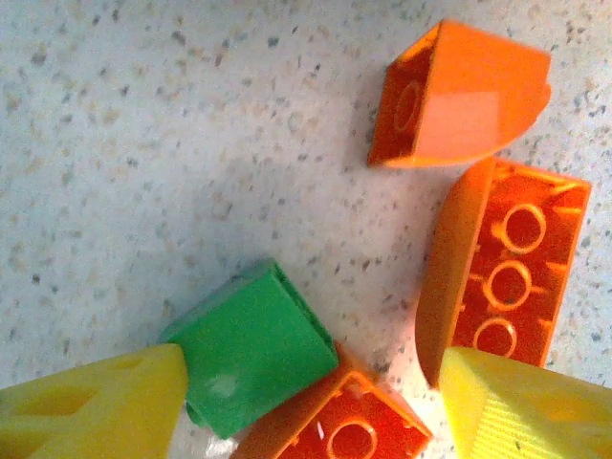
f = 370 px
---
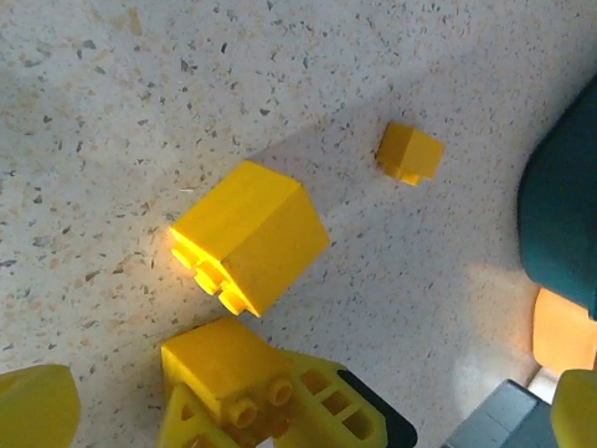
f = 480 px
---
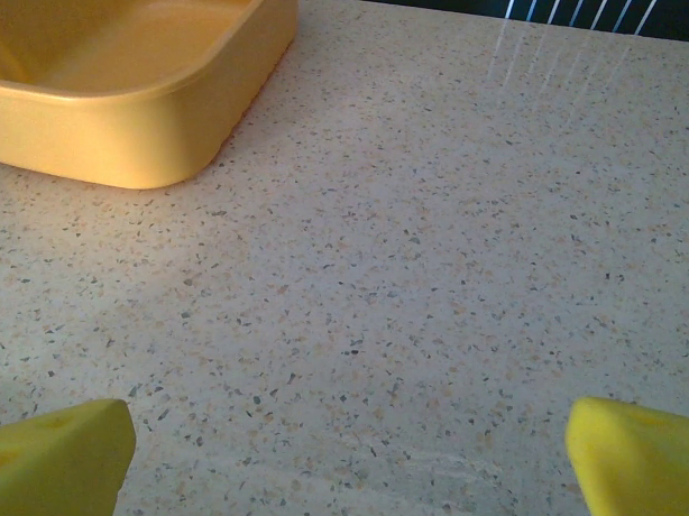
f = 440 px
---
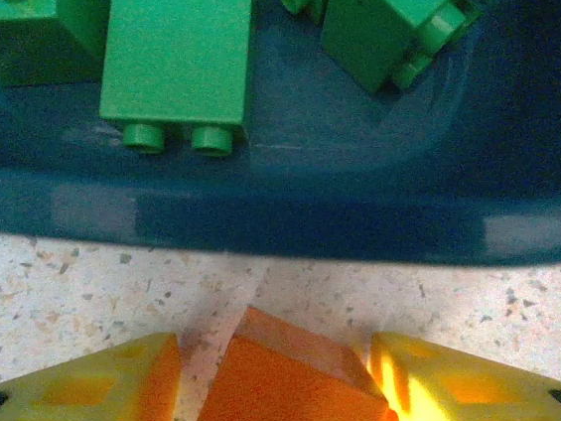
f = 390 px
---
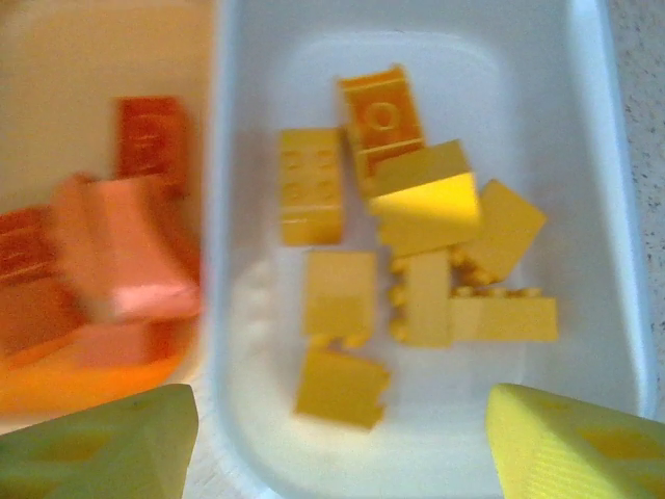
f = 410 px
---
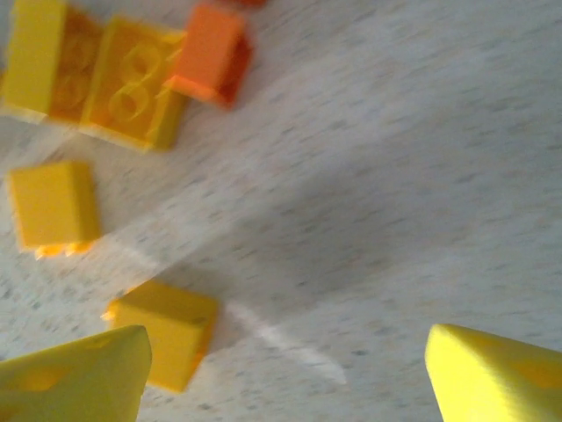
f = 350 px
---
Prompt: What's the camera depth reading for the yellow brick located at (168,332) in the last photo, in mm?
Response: 144 mm

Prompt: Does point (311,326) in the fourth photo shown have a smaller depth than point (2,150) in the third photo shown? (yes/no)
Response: yes

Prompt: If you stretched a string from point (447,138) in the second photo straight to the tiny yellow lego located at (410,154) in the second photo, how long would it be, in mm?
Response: 57 mm

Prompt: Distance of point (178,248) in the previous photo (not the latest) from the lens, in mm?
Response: 182 mm

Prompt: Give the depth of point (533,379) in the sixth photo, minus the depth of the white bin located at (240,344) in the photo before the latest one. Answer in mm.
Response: -95 mm

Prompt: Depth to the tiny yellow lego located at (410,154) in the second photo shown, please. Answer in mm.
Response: 223 mm

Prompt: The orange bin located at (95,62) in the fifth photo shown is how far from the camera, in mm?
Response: 233 mm

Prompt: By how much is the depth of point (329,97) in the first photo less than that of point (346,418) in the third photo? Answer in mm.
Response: 57 mm

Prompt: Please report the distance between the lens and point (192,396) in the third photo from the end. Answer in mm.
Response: 95 mm

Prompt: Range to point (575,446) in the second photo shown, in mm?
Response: 86 mm

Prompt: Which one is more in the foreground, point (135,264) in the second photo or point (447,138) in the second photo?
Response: point (135,264) in the second photo

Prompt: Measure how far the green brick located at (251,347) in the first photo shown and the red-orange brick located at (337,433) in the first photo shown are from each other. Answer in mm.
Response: 34 mm

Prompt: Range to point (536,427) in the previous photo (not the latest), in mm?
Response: 72 mm

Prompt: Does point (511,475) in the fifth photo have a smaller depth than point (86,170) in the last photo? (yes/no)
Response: yes

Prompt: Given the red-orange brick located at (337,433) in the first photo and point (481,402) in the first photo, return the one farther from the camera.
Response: the red-orange brick located at (337,433) in the first photo

